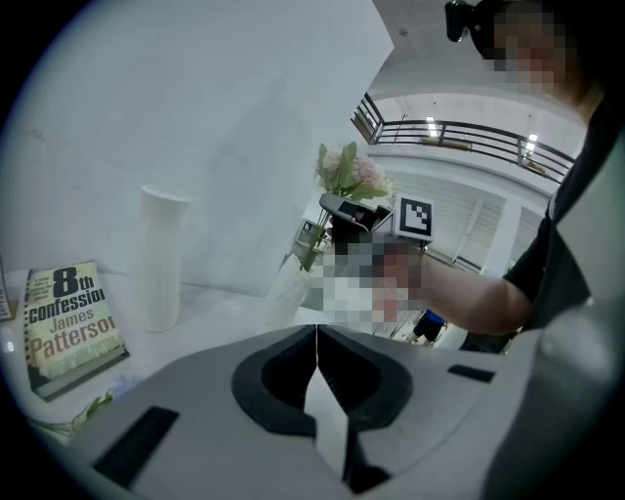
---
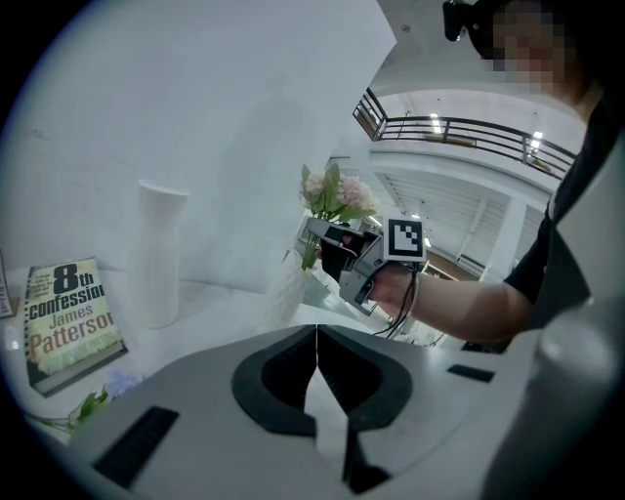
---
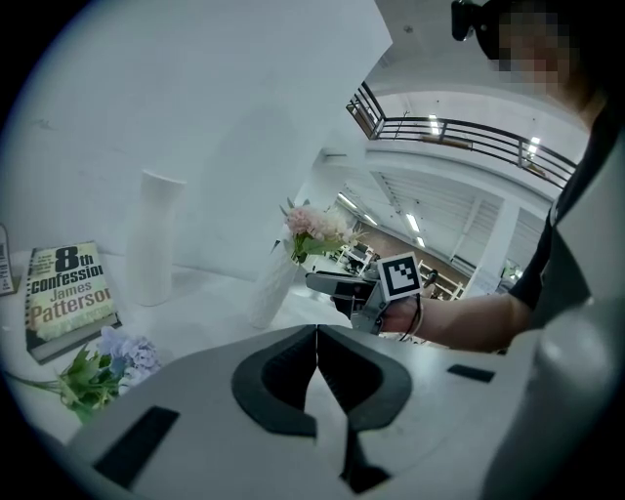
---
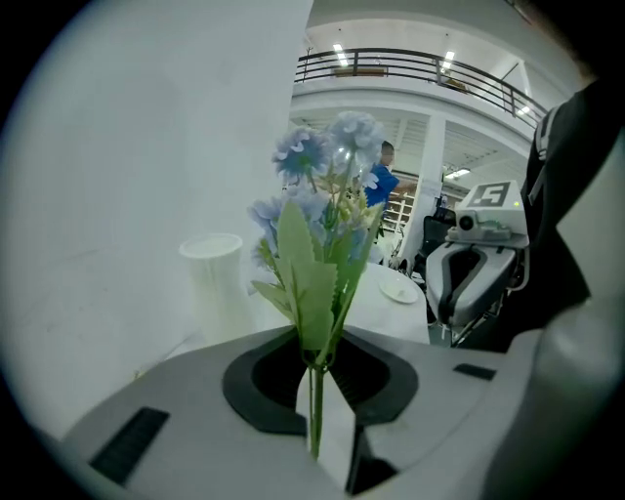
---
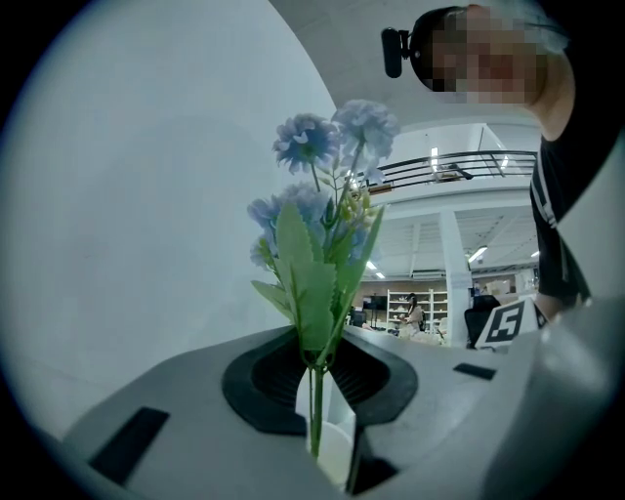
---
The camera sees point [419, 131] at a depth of two hundred forty-two centimetres.
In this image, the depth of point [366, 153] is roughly nine centimetres.
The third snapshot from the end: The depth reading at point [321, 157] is three hundred twenty-eight centimetres.
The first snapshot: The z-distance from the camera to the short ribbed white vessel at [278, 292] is twenty-seven centimetres.
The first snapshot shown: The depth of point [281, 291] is twenty-seven centimetres.
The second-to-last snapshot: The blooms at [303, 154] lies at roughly ten centimetres from the camera.
